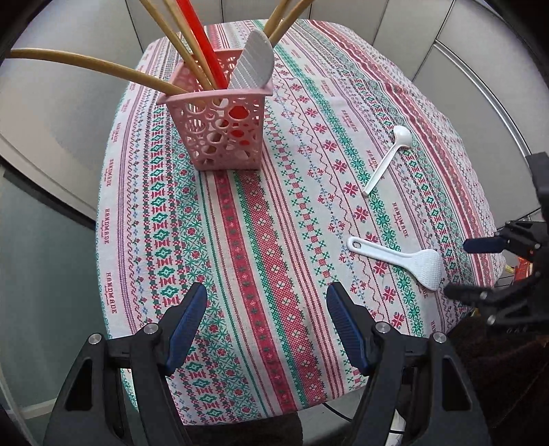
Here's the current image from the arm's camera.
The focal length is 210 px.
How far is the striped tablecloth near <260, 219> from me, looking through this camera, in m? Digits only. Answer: 0.194
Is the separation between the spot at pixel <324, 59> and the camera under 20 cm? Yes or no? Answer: no
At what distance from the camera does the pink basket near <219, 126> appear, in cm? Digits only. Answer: 14.7
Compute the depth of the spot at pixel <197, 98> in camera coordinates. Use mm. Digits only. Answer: 111
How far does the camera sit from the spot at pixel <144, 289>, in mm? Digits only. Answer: 166
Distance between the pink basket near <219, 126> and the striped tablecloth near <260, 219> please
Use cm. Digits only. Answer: 9.0
